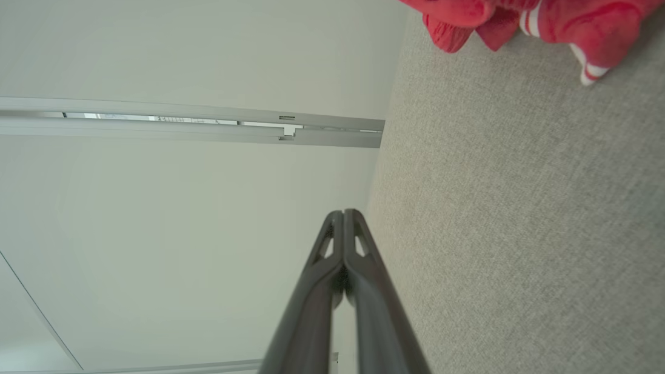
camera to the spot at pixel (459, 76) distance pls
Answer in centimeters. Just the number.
21
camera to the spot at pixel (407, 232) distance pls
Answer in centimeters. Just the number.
28
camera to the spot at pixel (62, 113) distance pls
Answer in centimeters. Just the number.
51
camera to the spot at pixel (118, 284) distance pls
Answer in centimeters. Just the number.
72
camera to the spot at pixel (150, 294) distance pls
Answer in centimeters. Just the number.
75
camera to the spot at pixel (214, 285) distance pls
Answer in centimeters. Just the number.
77
